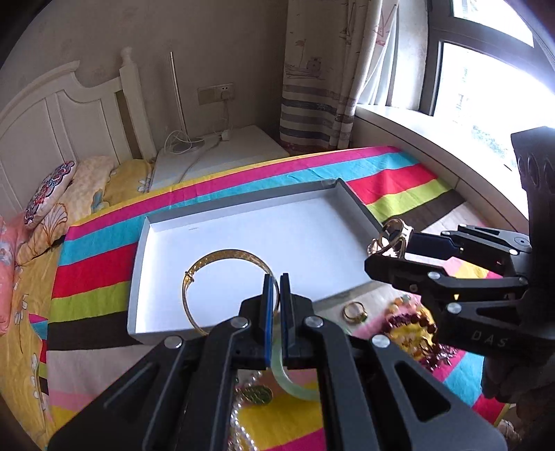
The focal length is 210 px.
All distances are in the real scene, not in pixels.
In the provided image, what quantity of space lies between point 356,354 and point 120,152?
1.17m

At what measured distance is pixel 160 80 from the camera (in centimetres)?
70.0

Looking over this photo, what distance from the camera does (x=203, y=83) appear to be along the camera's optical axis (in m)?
0.80

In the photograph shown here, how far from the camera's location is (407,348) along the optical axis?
0.16 m

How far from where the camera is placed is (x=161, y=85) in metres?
0.72

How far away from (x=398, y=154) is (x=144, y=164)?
97.4cm

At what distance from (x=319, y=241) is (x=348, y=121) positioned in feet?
1.66

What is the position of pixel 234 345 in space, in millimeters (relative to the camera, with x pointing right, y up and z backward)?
(-16, -44, -70)

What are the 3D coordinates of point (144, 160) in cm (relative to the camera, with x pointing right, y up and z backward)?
(-62.0, 31.6, -82.5)

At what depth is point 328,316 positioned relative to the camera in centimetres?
19.7

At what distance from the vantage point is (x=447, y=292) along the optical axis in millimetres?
77

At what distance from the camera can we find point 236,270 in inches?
9.33

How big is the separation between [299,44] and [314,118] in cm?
31.9

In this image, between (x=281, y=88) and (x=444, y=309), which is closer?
(x=444, y=309)

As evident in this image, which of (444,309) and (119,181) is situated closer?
(444,309)

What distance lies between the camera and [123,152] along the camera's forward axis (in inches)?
31.92

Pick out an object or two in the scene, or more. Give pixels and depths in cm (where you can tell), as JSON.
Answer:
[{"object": "gold bangle", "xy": [222, 281]}, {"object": "white tray", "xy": [243, 208], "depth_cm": 30.1}]

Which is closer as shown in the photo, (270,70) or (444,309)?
(444,309)
